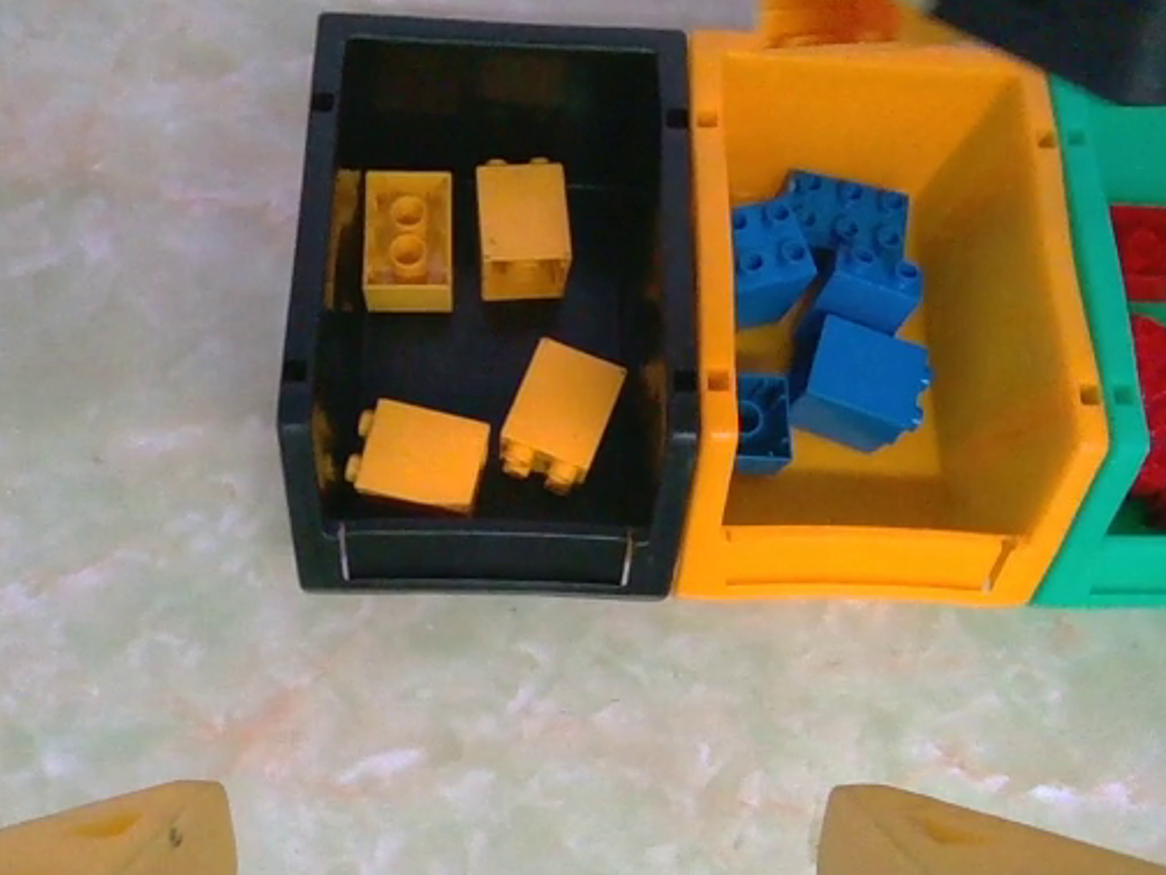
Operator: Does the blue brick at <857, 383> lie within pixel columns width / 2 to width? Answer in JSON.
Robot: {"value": "yes"}
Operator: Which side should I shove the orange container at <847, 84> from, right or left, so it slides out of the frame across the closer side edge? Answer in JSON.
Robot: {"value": "left"}
